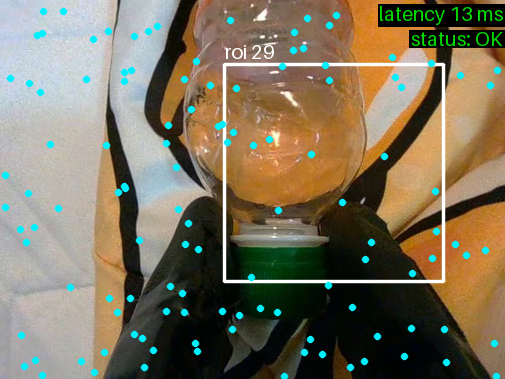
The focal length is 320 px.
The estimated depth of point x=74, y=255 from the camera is 0.13 meters.
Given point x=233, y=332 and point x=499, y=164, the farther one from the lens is point x=499, y=164.
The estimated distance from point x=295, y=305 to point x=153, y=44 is 0.10 meters.
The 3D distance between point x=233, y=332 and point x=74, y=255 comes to 0.08 meters.
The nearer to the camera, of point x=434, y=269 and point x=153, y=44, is point x=434, y=269.
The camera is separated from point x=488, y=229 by 0.09 meters.
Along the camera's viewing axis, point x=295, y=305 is 0.08 meters out.
